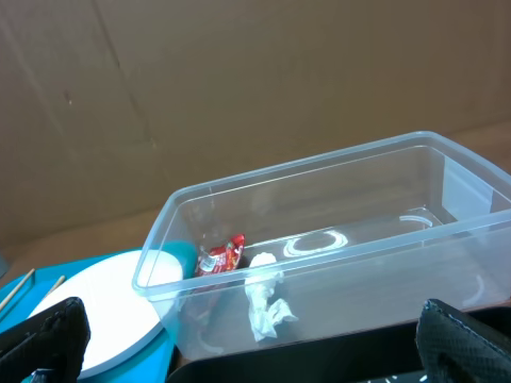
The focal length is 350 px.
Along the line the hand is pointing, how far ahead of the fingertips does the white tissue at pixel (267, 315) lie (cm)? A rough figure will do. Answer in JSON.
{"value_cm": 15}
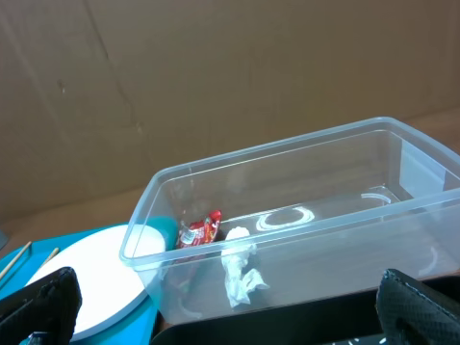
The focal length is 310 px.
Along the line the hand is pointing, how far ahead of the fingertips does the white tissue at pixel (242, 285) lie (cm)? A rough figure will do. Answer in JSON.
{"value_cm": 15}
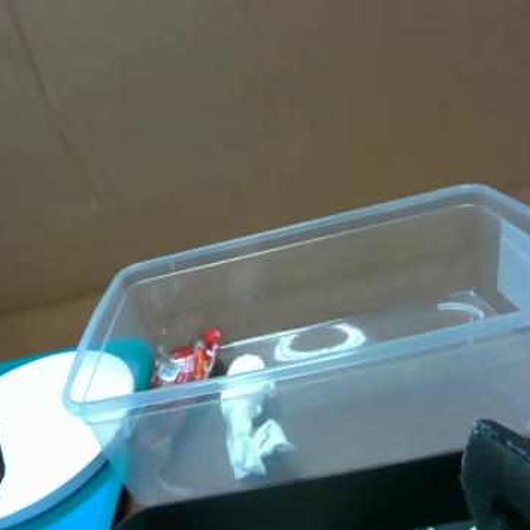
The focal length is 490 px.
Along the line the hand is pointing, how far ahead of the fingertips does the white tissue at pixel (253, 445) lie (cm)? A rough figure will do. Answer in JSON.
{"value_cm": 15}
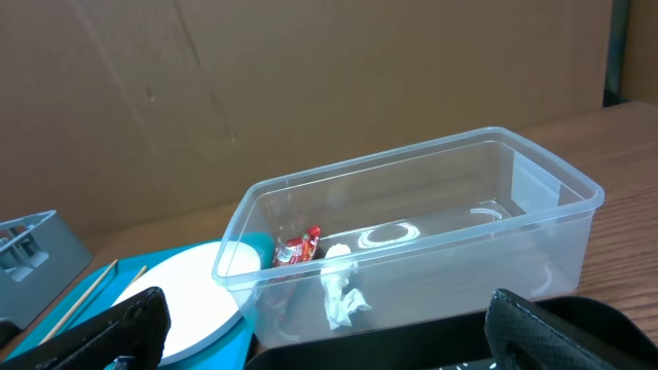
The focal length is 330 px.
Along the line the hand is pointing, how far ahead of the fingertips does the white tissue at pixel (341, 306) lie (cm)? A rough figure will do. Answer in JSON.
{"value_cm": 14}
